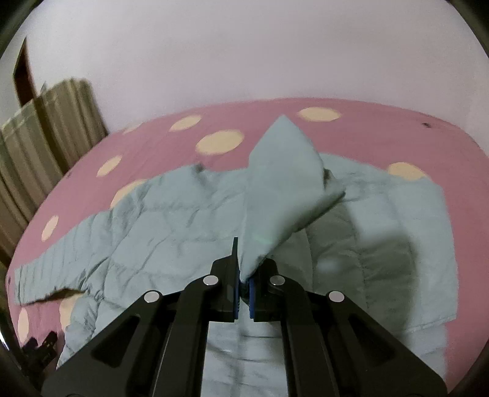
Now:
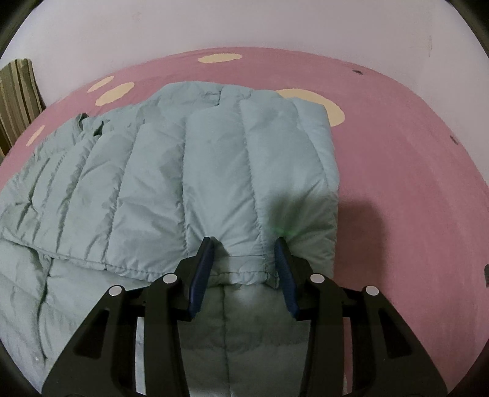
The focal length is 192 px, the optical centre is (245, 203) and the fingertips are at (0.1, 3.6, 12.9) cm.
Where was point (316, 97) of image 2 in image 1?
[419, 172]
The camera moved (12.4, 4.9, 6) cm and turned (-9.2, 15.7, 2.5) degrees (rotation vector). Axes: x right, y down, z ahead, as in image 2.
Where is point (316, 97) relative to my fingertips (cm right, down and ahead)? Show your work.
Same point in image 1: (419, 172)
Lens distortion: too large to triangulate
Depth ≈ 24.9 cm
Right of the camera ≈ 11.1 cm
Down from the camera ≈ -16.4 cm
Offset = (right, down, depth) − fingertips = (11.1, -16.4, 24.9) − (0.1, 3.6, 12.9) = (11.0, -20.0, 12.0) cm
Between the fingers? no
